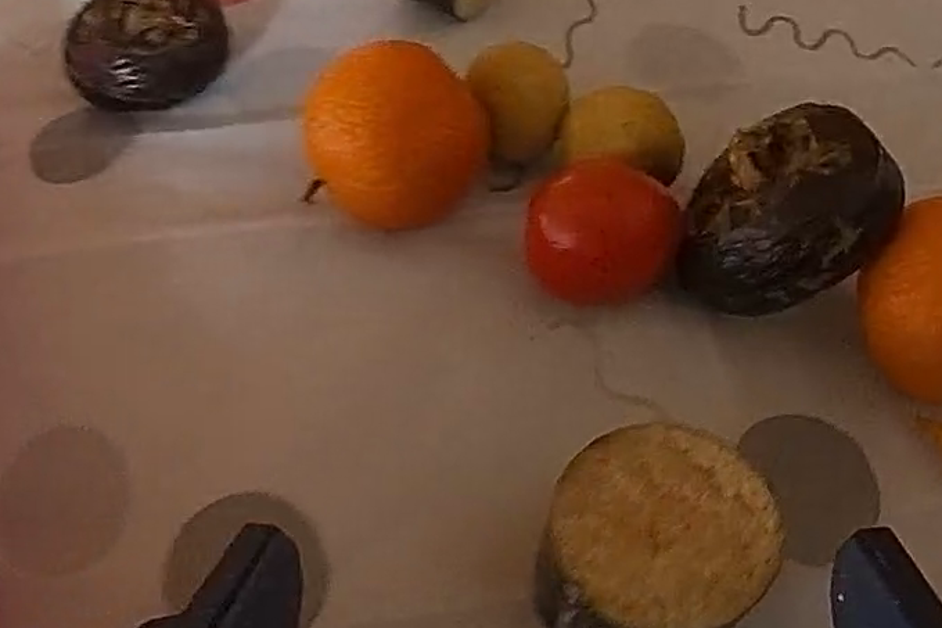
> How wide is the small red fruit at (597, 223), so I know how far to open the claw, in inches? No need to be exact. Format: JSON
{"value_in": 1}
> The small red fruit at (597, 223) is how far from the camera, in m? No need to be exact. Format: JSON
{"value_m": 0.16}
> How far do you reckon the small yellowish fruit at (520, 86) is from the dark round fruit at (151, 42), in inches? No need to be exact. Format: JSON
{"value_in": 4}
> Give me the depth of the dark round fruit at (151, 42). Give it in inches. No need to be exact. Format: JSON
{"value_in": 7}
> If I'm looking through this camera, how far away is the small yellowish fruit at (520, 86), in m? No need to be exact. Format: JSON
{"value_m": 0.18}
